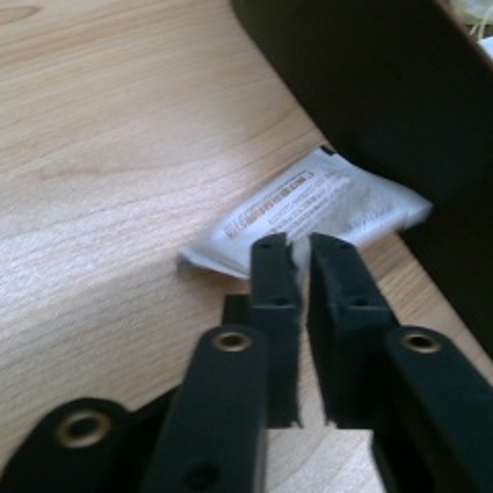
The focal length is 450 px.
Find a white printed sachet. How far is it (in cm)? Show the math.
Pixel: (325, 198)
Opposite edges: (181, 254), (386, 180)
Apparent size = sqrt((386 - 181)**2 + (254 - 180)**2) = 218 px
Actual size ~ 6.7 cm
Distance from the camera = focal length * actual size / apparent size = 450 * 6.7 / 218 = 13.8 cm
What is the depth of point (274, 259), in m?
0.095
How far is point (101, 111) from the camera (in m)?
0.142
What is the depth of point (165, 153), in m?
0.144
